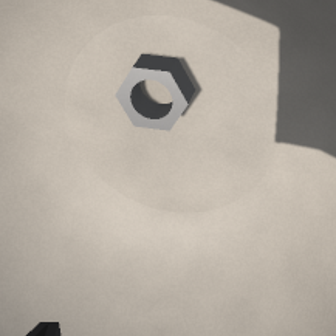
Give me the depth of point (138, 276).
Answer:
About 0.298 metres from the camera.
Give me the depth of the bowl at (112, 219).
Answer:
About 0.298 metres from the camera.
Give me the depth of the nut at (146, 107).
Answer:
About 0.269 metres from the camera.
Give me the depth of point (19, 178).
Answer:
About 0.291 metres from the camera.
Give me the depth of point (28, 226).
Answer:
About 0.295 metres from the camera.
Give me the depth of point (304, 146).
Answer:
About 0.265 metres from the camera.
